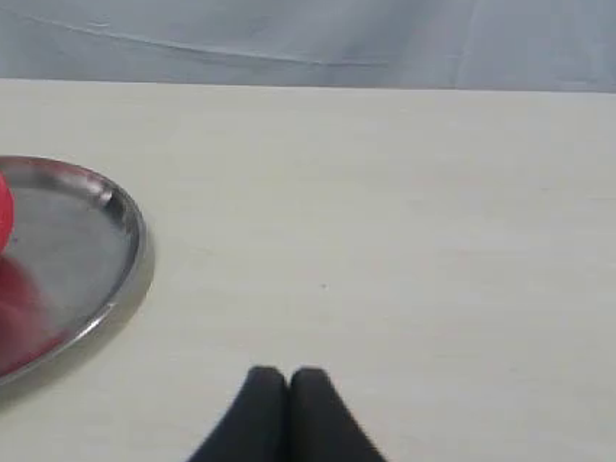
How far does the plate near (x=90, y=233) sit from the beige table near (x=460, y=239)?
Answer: 0.241 metres
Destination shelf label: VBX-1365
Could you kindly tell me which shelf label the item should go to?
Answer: The item should go to the shelf labelled VBX-1365.
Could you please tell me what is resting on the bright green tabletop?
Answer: The tabletop is pale beige, not green.
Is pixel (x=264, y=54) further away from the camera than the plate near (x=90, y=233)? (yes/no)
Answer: Yes
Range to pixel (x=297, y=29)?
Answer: 1.023 metres
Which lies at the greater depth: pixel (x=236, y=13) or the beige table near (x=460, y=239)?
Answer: Pixel (x=236, y=13)
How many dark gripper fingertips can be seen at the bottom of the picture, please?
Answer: Two fingertips.
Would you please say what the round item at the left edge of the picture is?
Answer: It is a shiny grey metal plate or shallow tray.
